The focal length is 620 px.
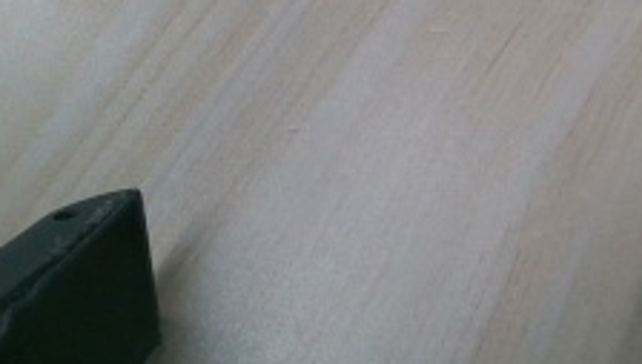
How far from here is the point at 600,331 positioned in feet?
0.304

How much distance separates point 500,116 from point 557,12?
2.8 cm

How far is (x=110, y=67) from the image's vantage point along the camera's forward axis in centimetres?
12.5

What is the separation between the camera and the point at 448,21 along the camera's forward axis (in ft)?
0.401

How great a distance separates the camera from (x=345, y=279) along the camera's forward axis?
0.101 metres

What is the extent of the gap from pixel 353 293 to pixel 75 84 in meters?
0.067

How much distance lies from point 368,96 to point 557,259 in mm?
45

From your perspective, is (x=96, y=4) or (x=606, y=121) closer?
(x=606, y=121)

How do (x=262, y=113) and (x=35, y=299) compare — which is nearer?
(x=35, y=299)

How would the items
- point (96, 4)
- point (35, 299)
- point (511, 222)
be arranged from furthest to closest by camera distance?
point (96, 4)
point (511, 222)
point (35, 299)

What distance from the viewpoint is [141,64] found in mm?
124

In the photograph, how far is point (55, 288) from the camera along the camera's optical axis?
69 millimetres

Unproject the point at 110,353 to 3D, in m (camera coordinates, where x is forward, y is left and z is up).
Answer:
(0.078, 0.025, -0.021)

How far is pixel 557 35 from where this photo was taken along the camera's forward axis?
118 millimetres

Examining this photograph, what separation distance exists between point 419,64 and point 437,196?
2.8 cm

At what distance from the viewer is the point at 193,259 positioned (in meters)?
0.106

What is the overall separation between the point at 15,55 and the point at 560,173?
10.6 cm

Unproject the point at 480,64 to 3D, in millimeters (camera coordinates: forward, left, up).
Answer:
(117, -31, 23)

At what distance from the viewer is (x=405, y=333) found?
96mm

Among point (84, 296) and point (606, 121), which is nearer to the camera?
point (84, 296)

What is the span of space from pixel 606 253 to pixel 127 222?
0.240ft

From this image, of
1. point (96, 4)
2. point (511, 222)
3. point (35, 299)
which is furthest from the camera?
point (96, 4)

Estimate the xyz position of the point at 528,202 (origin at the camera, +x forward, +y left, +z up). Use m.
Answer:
(0.103, -0.036, -0.003)
